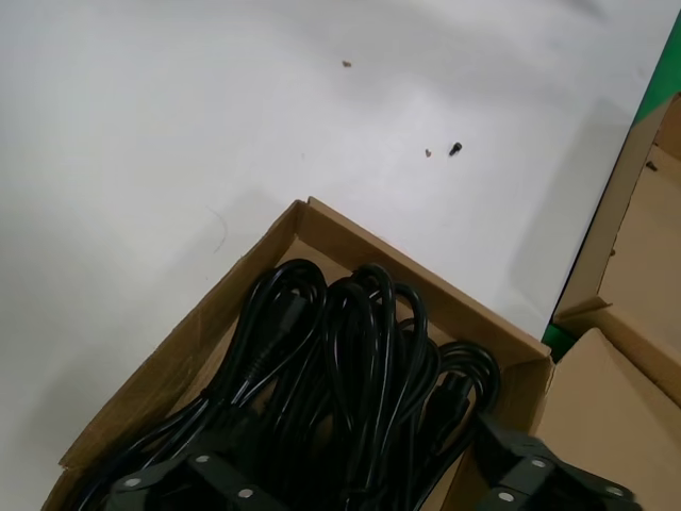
camera-to-small dark screw at [454, 148] distance: 354 millimeters
est. distance the surface at [509, 248] to the surface at [517, 268]: 17 millimeters
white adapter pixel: Not in frame
the carton wall at [238, 282] z-depth: 241 millimeters
front-most of the surface at [225, 114], the surface at [577, 382]: The surface at [577, 382]
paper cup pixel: Not in this picture
